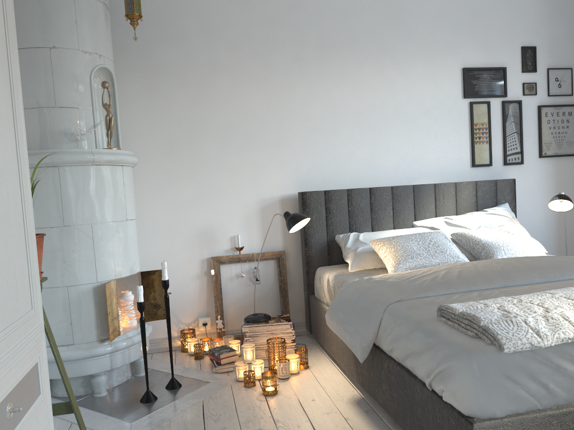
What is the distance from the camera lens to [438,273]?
250 cm

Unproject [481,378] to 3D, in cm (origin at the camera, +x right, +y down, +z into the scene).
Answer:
(60, 47, 153)

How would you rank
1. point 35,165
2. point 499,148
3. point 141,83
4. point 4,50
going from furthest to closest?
point 499,148 > point 141,83 > point 35,165 > point 4,50

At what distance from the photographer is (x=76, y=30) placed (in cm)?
264

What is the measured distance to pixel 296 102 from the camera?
11.7ft

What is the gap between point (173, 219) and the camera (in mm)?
3448

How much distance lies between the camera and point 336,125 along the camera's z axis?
3.64m

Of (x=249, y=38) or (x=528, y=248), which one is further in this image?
(x=249, y=38)

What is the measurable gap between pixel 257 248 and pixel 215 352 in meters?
0.84

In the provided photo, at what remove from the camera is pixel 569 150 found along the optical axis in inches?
159

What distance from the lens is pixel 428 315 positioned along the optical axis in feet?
6.43

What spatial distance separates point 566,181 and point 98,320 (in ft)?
12.0

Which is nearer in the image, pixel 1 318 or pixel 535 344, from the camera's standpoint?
pixel 1 318

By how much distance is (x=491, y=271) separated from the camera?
2.43 m

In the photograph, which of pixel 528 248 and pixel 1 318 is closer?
pixel 1 318

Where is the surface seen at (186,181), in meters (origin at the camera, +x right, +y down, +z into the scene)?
(-0.69, -0.30, 3.45)

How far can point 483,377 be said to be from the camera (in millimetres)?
1528

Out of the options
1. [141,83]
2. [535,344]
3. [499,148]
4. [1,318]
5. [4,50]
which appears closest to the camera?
[1,318]

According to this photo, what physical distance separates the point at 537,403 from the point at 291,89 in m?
2.63

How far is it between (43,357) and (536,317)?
58.6 inches

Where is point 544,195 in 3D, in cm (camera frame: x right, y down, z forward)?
(208, -23, 402)

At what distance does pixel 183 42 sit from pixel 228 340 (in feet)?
6.72

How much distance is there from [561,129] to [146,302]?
3.46m
